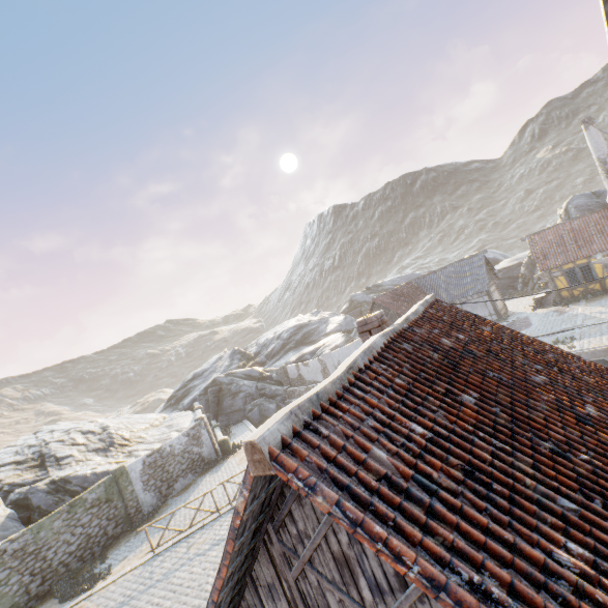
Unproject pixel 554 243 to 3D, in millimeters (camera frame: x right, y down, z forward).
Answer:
(19693, -4711, 25894)

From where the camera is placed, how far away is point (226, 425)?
3159 centimetres

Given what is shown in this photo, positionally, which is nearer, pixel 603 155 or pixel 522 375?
pixel 522 375

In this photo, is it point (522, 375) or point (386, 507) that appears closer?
point (386, 507)

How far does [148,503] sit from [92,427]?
1281cm

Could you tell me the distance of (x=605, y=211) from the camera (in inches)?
952

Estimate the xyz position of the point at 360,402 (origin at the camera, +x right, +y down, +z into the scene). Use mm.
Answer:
(694, 1194, 4039)

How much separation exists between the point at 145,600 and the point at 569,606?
14.3 meters

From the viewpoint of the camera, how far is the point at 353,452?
317cm

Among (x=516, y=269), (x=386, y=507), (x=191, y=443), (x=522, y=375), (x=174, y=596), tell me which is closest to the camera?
(x=386, y=507)

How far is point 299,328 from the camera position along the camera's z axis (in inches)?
1799

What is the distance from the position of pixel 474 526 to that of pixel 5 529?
76.4ft

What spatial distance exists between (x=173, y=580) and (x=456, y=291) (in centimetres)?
2806

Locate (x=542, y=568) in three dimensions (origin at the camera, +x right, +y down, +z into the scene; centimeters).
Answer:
(186, 207, 262)

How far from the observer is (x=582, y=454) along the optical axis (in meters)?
4.23

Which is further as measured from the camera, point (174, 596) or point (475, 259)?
point (475, 259)

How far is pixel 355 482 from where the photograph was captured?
293 centimetres

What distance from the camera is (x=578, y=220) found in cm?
2528

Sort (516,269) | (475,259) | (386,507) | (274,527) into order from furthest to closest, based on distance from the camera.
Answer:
(516,269) > (475,259) > (274,527) > (386,507)

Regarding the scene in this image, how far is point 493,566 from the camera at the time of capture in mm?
2501

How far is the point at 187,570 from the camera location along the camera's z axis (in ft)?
40.4

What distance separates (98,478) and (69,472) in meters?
1.78

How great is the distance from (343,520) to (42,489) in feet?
76.4
